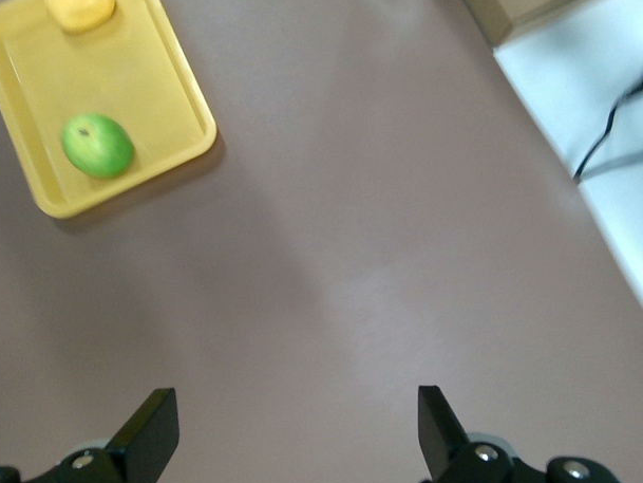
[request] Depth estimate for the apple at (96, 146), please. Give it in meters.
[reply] about 0.52 meters
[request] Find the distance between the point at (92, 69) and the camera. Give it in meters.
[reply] about 0.60 meters
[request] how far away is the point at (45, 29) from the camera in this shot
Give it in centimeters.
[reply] about 61 centimeters
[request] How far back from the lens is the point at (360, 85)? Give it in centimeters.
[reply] about 58 centimeters
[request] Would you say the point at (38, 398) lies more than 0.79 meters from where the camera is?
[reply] no
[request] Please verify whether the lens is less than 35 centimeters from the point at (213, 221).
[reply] no
